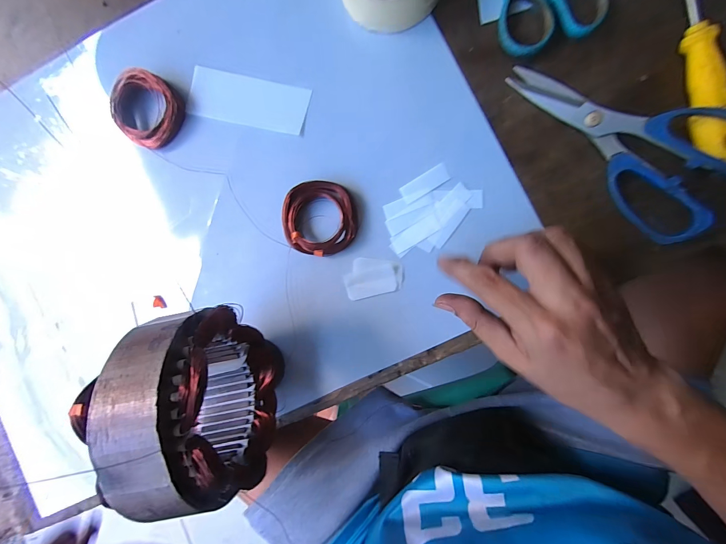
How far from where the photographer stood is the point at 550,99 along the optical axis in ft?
0.84

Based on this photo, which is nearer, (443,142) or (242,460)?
(242,460)

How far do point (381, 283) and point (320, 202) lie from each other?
88 millimetres

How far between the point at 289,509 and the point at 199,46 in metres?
0.54

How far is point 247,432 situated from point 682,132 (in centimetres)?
40.2

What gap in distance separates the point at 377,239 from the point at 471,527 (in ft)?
0.90

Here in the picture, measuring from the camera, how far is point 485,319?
229 millimetres

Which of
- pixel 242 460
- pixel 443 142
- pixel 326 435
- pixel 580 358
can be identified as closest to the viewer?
pixel 580 358

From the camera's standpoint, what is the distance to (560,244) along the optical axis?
196 millimetres

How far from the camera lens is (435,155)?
0.894 feet

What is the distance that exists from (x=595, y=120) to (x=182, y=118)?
1.139ft

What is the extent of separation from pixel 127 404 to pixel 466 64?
0.34 m

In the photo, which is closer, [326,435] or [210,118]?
[210,118]

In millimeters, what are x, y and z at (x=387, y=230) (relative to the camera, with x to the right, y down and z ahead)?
(21, -37, 279)

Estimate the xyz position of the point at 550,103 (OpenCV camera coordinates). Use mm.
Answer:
(150, -135, 256)

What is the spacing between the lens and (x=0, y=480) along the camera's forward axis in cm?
33.9

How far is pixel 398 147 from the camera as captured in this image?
0.28m

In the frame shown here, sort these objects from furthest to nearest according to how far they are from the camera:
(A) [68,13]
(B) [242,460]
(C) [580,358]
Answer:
(A) [68,13]
(B) [242,460]
(C) [580,358]

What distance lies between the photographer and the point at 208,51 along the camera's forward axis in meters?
0.30

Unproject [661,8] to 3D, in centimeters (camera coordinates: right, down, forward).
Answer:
(23.2, -20.5, 24.9)

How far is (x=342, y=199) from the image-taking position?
0.27 m

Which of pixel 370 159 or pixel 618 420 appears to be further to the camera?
pixel 370 159

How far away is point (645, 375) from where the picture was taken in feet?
0.67
